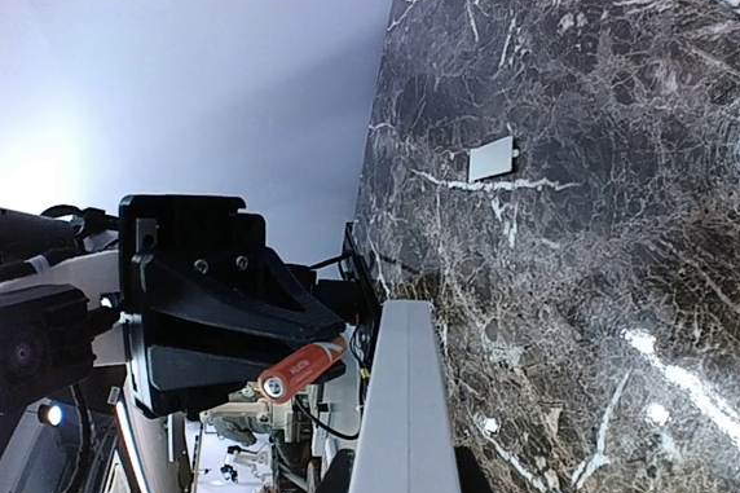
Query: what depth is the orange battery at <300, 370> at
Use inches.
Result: ~4.9 inches
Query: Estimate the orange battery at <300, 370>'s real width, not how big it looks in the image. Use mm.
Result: ~11 millimeters
